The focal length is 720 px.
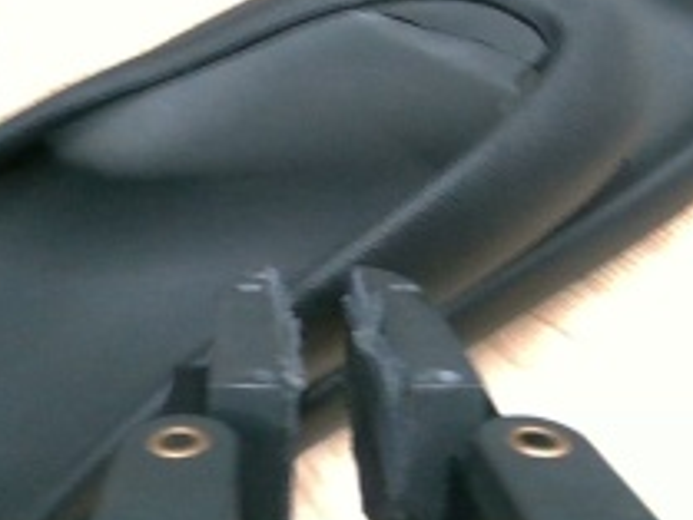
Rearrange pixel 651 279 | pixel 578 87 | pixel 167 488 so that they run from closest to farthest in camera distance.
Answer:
1. pixel 167 488
2. pixel 578 87
3. pixel 651 279

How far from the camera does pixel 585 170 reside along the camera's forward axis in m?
0.138

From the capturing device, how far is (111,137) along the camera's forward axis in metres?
0.161

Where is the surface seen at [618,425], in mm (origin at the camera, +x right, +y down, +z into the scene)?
(56, 35, 157)

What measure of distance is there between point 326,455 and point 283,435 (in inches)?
3.11

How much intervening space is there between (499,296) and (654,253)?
0.182 ft

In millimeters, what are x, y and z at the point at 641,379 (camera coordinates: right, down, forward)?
(62, 26, 162)

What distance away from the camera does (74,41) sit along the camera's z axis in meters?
0.219

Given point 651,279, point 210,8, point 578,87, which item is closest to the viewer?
point 578,87

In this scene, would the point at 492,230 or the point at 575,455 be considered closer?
the point at 575,455

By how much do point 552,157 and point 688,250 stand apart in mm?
76

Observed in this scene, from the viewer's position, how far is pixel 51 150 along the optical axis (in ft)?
0.528

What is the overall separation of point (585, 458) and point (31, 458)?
0.326 feet

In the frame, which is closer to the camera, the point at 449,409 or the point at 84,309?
the point at 449,409

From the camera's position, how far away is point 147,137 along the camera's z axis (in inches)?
6.39

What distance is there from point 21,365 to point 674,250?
150 millimetres

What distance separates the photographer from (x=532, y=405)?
15.9 centimetres

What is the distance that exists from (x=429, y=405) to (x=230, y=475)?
22mm

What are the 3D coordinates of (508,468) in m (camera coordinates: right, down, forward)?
(0.015, 0.019, 0.068)

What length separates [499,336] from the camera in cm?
16.7

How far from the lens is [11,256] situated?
0.155 meters

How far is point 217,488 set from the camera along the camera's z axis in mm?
63

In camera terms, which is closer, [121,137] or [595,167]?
[595,167]
